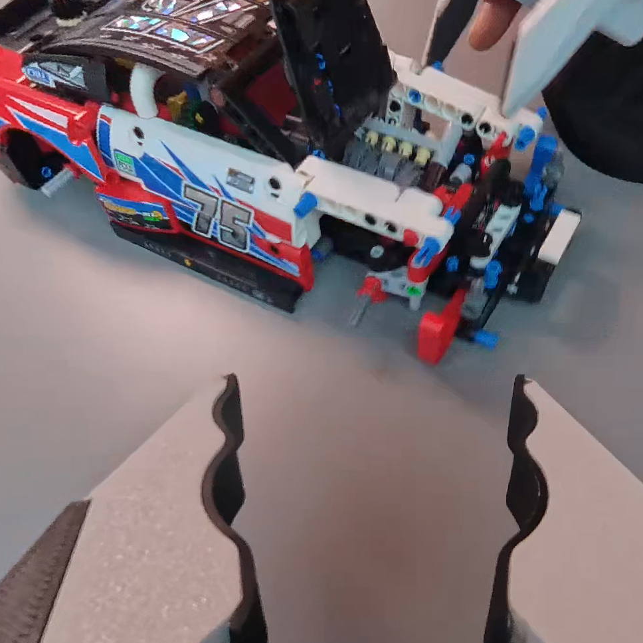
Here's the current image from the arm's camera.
The depth gap between the lego car near (x=183, y=150) and the farther surface at (x=594, y=82) is 0.061 m.
As the crow flies, the surface at (x=529, y=188) to the lego car near (x=183, y=150) is 0.131 m.
Of the surface at (x=554, y=609) and the surface at (x=529, y=188), the lower depth value goes to the surface at (x=554, y=609).
